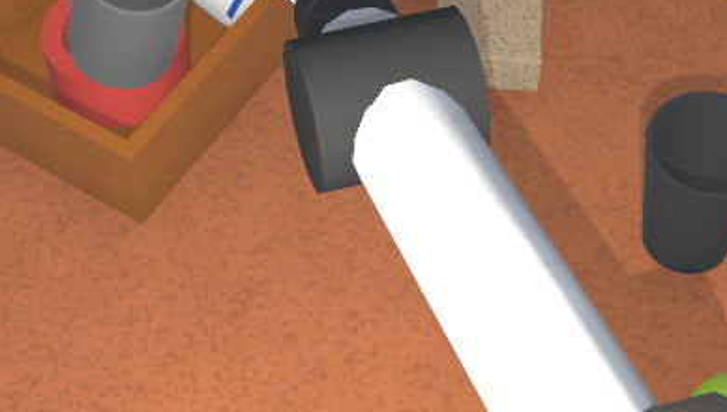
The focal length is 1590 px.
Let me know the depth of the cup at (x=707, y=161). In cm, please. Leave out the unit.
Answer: 109.2
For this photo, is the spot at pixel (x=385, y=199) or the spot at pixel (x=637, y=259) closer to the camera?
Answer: spot at pixel (x=385, y=199)
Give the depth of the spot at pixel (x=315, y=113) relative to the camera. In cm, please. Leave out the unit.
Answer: 79.0
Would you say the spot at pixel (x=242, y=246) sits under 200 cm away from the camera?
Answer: yes
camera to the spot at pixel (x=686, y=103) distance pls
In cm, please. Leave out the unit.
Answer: 105.2
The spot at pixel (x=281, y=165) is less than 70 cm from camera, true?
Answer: no
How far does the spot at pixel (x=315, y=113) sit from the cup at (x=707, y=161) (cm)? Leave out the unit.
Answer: 39.8
